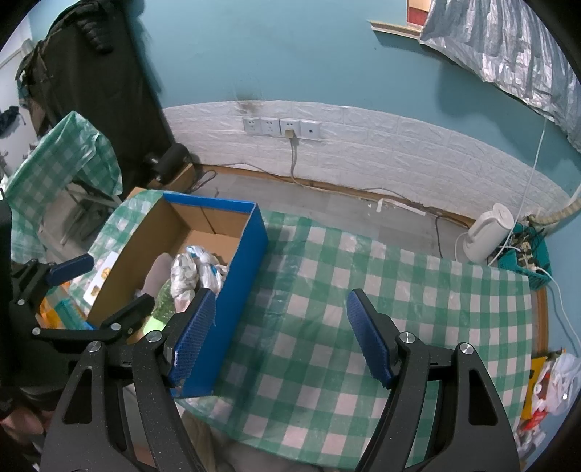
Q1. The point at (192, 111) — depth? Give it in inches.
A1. 35.6 inches

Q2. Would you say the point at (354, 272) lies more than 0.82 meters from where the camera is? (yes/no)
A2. No

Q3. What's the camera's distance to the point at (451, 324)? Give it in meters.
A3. 0.300 meters

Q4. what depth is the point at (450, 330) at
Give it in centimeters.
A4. 29.5 centimeters

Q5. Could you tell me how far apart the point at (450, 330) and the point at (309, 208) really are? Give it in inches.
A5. 29.7 inches

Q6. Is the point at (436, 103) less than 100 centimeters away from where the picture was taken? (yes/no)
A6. Yes

